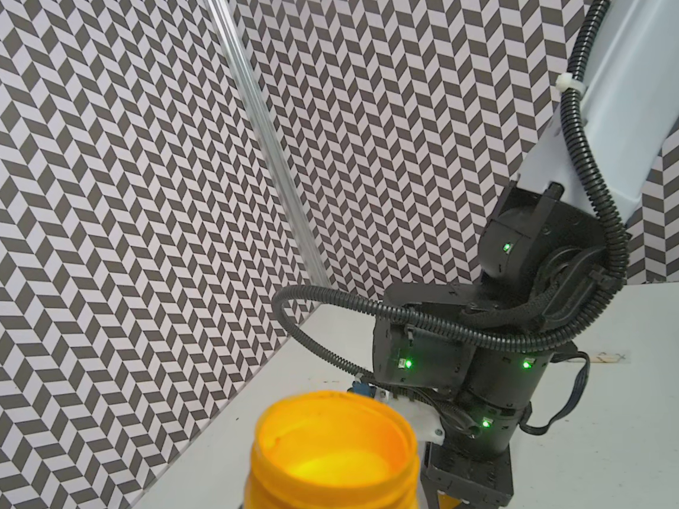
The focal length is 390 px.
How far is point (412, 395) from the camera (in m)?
0.295
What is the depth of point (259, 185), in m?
0.830
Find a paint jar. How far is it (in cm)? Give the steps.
Pixel: (332, 482)
Edge pixels: (244, 502), (416, 502)
Span in the image = 416 − 244 = 172 px
Actual span ≈ 3.0 cm
Distance from the camera = focal length × actual span / span in the image = 390 × 3.0 / 172 = 6.8 cm
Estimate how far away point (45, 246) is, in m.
0.529
